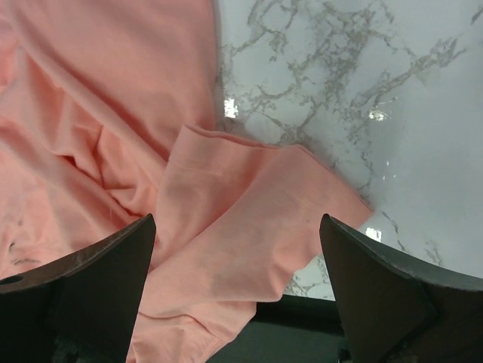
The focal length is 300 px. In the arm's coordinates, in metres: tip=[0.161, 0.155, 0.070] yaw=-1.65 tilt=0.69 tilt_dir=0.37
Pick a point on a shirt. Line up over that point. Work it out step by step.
Shirt: pixel (249, 205)
Where the gripper would land: (255, 202)
Gap right in the image: about -0.004 m
Gap up in the image: about -0.002 m
Image right, in the arm's axes = (cos(yaw), sin(yaw)) = (cos(-1.65), sin(-1.65)) = (-0.079, -0.997)
Image up, in the arm's axes = (-sin(yaw), cos(yaw)) = (0.997, -0.079)
Move = gap right * image right + gap up * image up = -0.004 * (-0.079, -0.997) + (-0.002) * (0.997, -0.079) = (-0.002, 0.004) m
New position = tip + move = (0.161, 0.155) + (-0.002, 0.004) = (0.159, 0.159) m
Distance to move = sqrt((-0.002)^2 + 0.004^2) = 0.004 m
Already lined up (within 0.02 m)? 0.004 < 0.02, so yes
